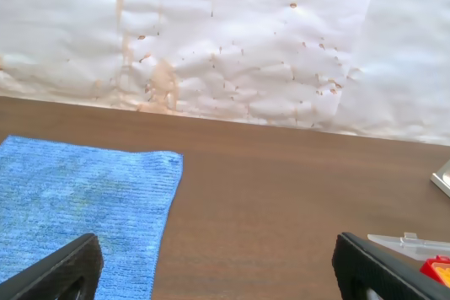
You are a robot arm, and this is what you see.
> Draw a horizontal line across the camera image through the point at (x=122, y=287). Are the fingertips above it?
yes
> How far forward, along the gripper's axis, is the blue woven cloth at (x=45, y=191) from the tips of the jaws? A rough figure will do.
21 centimetres
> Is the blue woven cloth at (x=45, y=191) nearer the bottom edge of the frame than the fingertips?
no
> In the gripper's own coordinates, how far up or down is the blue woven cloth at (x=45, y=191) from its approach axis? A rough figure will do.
down 13 centimetres
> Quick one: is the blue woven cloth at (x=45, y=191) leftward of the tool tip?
yes
